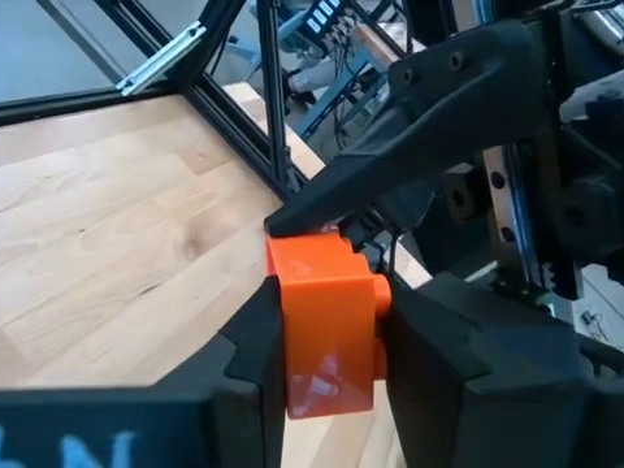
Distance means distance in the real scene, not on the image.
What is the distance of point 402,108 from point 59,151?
17.36 inches

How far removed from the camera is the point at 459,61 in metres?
0.124

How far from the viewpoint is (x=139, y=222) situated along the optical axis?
468 millimetres

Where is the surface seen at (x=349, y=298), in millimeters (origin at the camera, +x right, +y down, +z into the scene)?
(8, 13, 89)

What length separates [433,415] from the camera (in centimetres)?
7.2

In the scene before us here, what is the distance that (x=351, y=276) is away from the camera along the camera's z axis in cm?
8.9

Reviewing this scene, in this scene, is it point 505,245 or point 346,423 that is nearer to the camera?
point 505,245

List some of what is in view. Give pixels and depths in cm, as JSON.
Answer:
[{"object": "orange block", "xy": [325, 326], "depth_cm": 8.8}]

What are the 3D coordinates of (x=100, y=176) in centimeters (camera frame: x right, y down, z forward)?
(-24.2, -6.6, 47.0)

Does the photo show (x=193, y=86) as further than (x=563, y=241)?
Yes

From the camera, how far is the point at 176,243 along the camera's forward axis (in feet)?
1.583

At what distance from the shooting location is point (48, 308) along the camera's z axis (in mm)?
353

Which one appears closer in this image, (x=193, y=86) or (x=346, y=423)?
(x=346, y=423)

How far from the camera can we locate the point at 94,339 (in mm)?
362

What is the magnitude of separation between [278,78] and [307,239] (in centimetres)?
52.8

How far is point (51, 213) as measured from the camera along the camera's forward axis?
1.331 ft

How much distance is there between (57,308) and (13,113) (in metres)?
0.237

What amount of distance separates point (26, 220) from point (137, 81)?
0.920 ft
